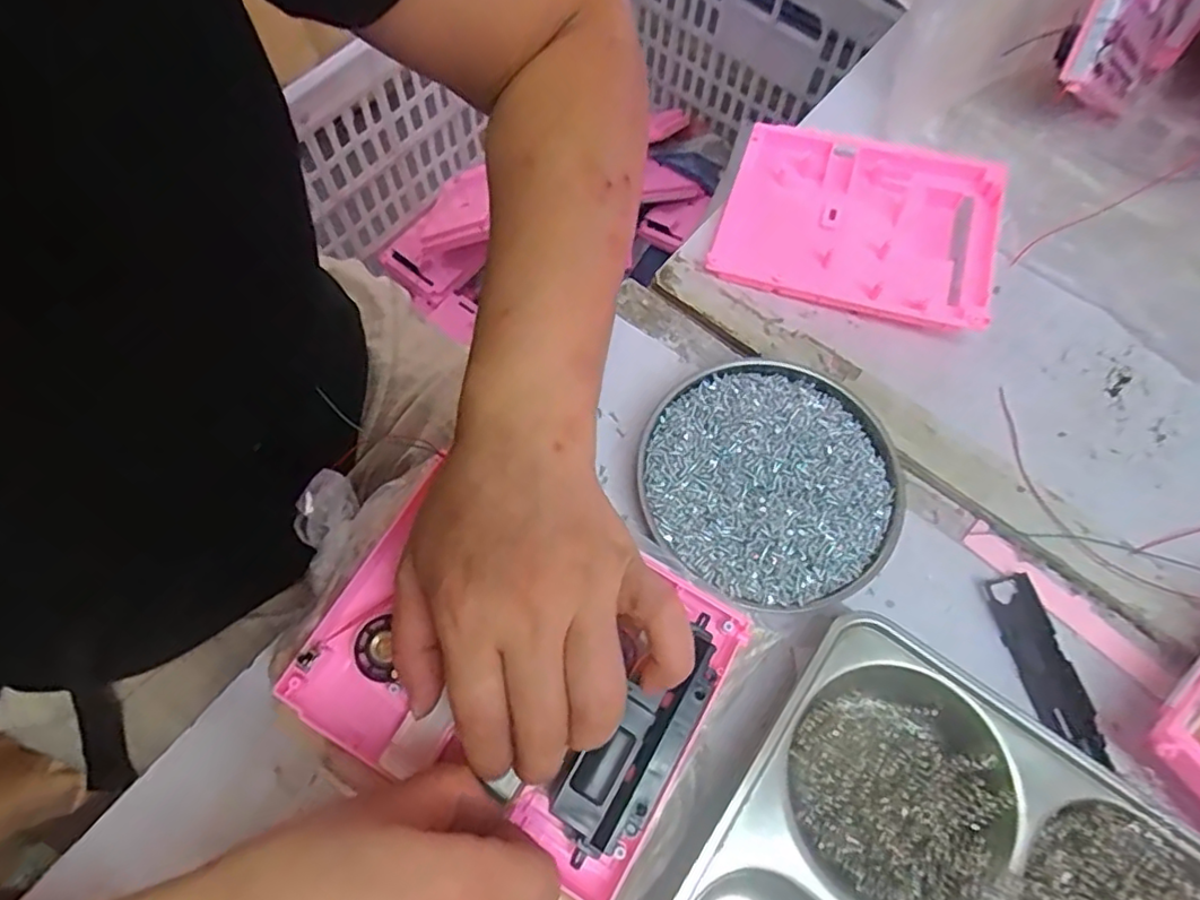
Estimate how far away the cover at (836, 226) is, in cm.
41.4
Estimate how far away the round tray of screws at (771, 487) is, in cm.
35.7
